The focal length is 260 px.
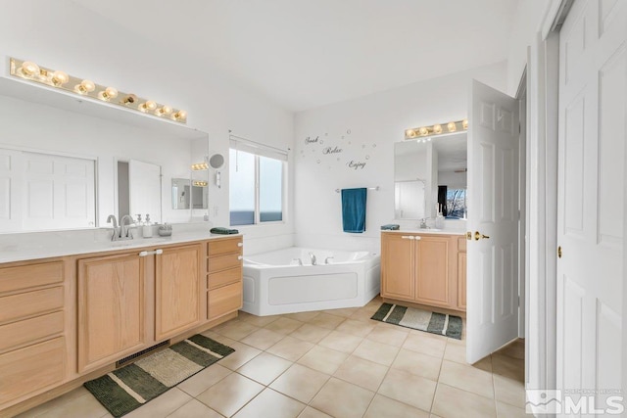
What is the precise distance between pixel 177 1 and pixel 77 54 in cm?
88

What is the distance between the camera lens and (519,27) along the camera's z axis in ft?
6.45

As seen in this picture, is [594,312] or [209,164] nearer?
[594,312]

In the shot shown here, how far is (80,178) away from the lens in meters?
2.02

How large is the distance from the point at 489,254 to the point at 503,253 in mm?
215

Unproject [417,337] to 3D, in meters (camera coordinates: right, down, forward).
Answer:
(0.92, 1.13, 2.32)

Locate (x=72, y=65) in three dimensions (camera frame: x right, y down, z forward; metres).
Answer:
(-1.84, -1.10, 2.01)

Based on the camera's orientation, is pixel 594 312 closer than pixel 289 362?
Yes

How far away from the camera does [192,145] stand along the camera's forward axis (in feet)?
9.44

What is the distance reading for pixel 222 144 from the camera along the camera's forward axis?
126 inches

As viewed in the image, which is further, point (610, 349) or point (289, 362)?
point (289, 362)

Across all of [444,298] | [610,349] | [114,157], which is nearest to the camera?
[610,349]

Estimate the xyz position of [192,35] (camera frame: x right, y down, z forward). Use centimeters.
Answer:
(-111, -159, 242)

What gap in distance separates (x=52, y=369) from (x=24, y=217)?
99 centimetres

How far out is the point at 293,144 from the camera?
14.1 ft

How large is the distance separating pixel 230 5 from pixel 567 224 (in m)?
2.56

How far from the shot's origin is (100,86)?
215 centimetres

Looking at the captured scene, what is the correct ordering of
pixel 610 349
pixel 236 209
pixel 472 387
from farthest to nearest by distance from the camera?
pixel 236 209, pixel 472 387, pixel 610 349

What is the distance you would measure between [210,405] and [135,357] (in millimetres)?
862

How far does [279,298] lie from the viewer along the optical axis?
111 inches

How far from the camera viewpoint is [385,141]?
11.6 feet

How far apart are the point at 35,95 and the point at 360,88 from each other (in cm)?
313

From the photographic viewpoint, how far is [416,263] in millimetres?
2898
